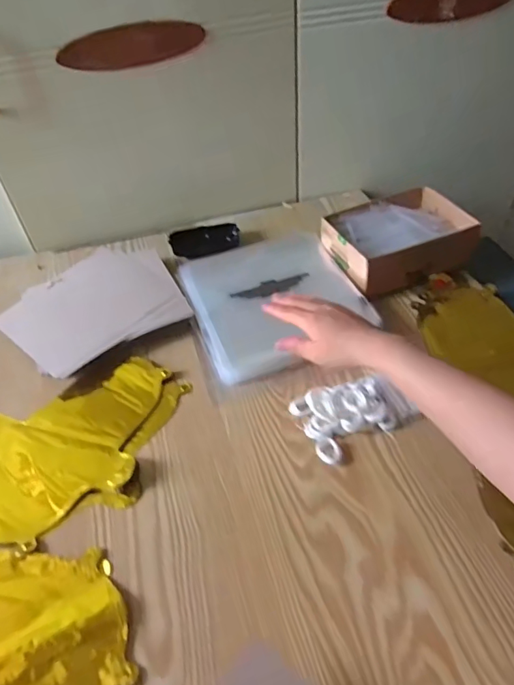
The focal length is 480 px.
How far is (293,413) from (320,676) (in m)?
0.247

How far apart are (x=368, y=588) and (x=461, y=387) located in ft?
0.649

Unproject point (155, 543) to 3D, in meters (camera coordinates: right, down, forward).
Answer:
(-0.097, 0.192, 0.461)

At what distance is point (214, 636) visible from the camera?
0.404 m

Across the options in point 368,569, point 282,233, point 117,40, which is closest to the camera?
point 368,569

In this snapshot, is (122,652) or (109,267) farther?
(109,267)

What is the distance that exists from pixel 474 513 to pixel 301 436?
0.185 m

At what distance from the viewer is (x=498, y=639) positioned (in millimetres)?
395

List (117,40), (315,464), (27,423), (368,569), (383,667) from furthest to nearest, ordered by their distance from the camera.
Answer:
(117,40)
(27,423)
(315,464)
(368,569)
(383,667)

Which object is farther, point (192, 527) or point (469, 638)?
point (192, 527)

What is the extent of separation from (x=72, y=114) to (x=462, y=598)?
72.7cm

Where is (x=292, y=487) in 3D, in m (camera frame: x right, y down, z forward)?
(0.036, 0.148, 0.493)

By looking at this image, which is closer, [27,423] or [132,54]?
[27,423]

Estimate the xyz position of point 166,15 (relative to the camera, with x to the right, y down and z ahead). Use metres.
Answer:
(-0.121, -0.439, 0.647)

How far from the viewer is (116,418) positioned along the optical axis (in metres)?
0.558

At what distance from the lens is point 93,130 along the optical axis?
684 millimetres

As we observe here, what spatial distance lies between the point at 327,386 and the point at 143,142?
456 millimetres

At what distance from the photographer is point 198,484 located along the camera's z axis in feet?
1.642

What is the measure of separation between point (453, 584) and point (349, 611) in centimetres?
9.5

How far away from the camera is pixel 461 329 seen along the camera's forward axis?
0.637 meters

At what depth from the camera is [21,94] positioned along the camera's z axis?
62.6 cm

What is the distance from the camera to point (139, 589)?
434mm

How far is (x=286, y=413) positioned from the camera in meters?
0.554
